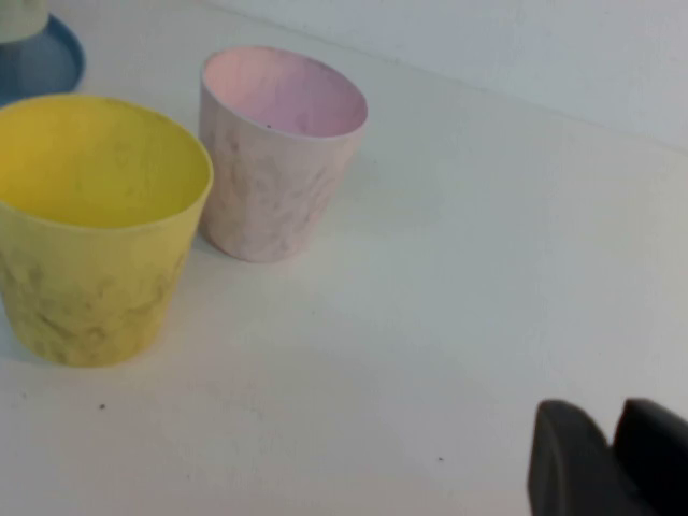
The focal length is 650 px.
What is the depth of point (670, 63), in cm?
57.1
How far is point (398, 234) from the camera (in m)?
0.40
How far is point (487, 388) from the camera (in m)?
0.33
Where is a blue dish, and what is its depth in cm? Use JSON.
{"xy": [44, 63], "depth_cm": 41.0}
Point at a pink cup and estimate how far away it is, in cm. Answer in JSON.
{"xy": [283, 117], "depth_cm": 34.3}
